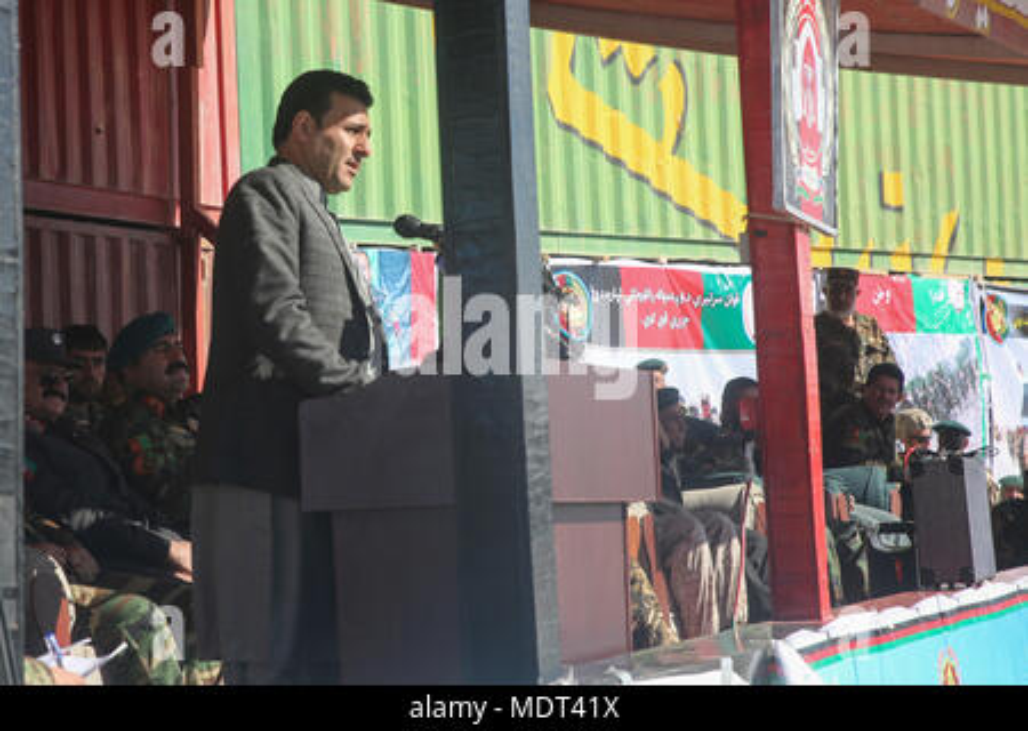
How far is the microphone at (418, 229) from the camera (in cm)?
619.3
